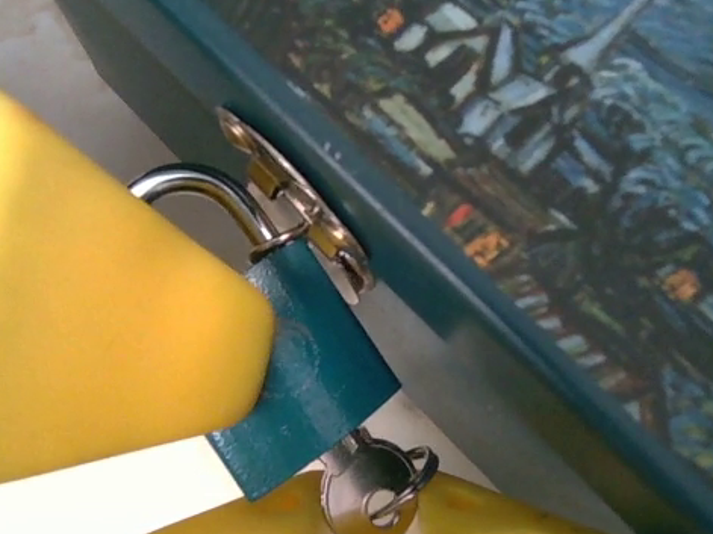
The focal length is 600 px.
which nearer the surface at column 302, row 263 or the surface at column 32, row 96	The surface at column 302, row 263.
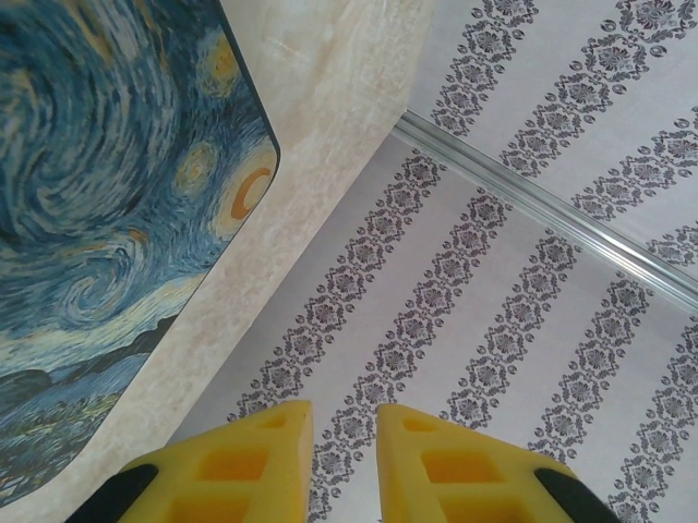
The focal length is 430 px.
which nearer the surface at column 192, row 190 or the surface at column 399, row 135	The surface at column 192, row 190.
